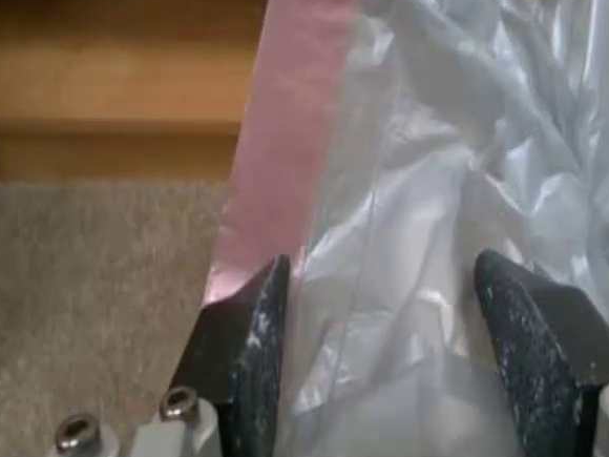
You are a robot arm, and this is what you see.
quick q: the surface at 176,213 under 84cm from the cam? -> Yes.
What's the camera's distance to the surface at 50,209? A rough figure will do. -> 51cm.
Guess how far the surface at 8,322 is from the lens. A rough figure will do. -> 45cm.
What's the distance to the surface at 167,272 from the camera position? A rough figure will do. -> 48cm.
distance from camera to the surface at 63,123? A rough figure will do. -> 48cm.
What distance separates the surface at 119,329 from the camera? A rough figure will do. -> 45cm.
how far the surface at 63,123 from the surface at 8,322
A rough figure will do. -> 14cm.
